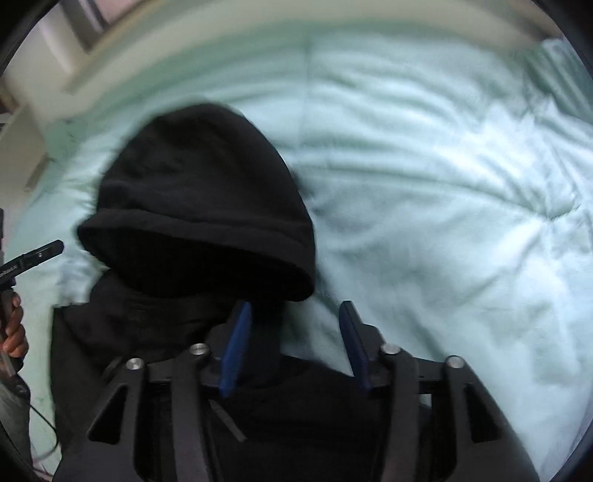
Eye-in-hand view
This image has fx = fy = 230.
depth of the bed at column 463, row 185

16.9 centimeters

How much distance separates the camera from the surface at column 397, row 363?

6.6 centimeters

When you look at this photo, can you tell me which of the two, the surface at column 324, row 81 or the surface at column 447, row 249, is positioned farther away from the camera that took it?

the surface at column 324, row 81

